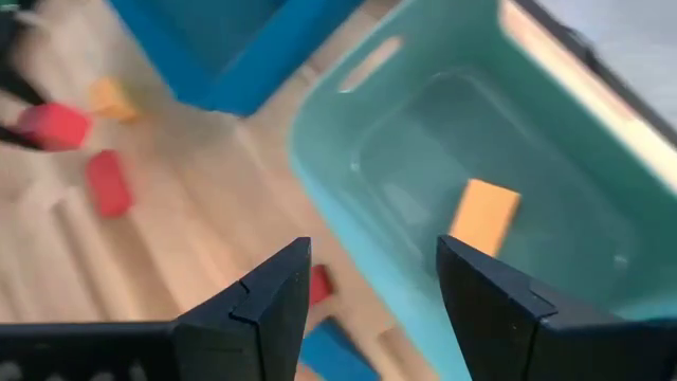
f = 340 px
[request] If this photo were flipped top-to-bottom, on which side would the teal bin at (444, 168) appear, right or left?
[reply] Right
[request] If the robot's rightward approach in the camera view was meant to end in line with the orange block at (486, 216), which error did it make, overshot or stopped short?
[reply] Stopped short
